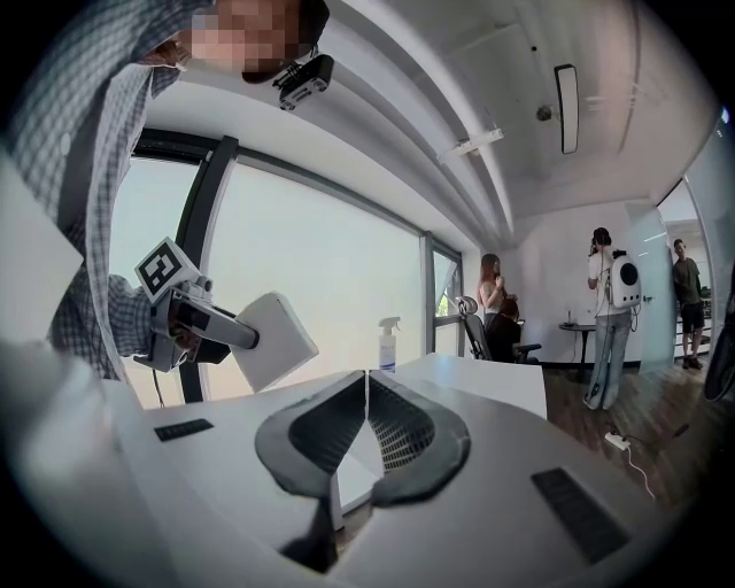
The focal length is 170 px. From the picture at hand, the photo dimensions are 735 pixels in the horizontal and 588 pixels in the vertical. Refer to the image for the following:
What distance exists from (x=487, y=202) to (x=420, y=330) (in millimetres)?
1381

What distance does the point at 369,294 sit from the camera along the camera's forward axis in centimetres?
120.4

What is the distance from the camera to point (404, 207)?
48.48 inches

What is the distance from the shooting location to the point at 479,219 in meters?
1.743

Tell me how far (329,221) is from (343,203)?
0.629ft

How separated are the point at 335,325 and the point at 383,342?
49.6cm

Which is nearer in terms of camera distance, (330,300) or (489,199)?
(330,300)

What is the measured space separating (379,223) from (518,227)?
8.811ft

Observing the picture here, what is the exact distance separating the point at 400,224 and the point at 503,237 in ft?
6.089

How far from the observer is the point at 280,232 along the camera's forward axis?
2.725 ft

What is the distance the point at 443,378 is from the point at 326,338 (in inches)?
25.72

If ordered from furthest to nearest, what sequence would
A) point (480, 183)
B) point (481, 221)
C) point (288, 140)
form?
point (481, 221) > point (480, 183) > point (288, 140)

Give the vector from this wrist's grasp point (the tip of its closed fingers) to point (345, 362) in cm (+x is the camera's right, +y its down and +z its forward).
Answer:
(-14.3, 39.8, 93.3)

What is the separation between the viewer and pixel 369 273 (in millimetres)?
1216

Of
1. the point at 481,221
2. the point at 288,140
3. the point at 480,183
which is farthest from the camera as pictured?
the point at 481,221

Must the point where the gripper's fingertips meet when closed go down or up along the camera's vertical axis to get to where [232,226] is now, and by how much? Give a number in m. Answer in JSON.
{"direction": "up", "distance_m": 0.350}

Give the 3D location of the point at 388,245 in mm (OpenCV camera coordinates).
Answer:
(160, -366, 1373)

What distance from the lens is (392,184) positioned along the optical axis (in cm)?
97.5

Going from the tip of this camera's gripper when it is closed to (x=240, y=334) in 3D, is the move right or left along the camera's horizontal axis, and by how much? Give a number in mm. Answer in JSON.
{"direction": "left", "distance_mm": 141}

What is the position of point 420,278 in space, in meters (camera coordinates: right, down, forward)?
(0.497, -0.115, 1.622)

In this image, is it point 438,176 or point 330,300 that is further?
point 438,176

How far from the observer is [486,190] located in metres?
1.319

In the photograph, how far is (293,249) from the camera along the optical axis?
2.876ft

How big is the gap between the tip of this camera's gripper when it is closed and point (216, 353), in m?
0.227

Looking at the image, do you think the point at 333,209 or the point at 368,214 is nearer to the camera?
the point at 333,209

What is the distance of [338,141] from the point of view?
25.98 inches

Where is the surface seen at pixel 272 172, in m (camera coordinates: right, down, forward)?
(-0.526, -0.644, 0.773)
